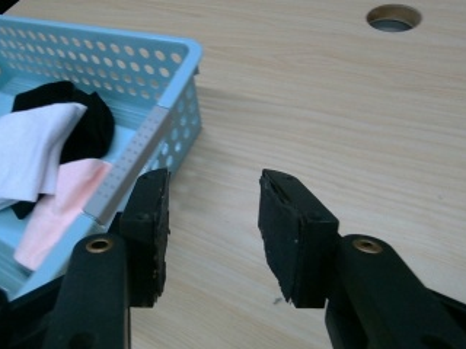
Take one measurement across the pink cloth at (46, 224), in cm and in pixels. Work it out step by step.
Real size ≈ 9.1 cm
Edge pixels: (21, 263), (91, 158)
Apparent size = √((91 - 21)² + (263 - 158)²) = 126 px
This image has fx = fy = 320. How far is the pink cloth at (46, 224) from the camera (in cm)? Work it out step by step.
Depth = focal length · real size / apparent size = 320 · 9.1 / 126 = 23.1 cm
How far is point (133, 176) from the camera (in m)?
0.179
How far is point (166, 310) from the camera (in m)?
0.208
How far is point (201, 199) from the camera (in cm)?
24.8
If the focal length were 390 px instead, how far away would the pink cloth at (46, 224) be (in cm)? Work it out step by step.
Depth = focal length · real size / apparent size = 390 · 9.1 / 126 = 28.2 cm
